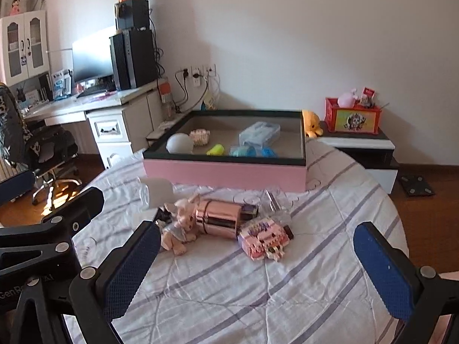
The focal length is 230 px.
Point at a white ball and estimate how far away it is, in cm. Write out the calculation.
Pixel: (179, 144)
Opposite edges: (166, 143), (193, 143)
Size in pixels = 193 - 166 = 27 px
Actual size ~ 4.8 cm
Distance = focal length * actual size / size in pixels = 230 * 4.8 / 27 = 40.9 cm
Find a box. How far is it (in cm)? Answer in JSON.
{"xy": [285, 171], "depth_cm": 34.4}
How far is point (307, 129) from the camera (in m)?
1.26
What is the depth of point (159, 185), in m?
0.32
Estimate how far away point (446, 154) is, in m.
1.50
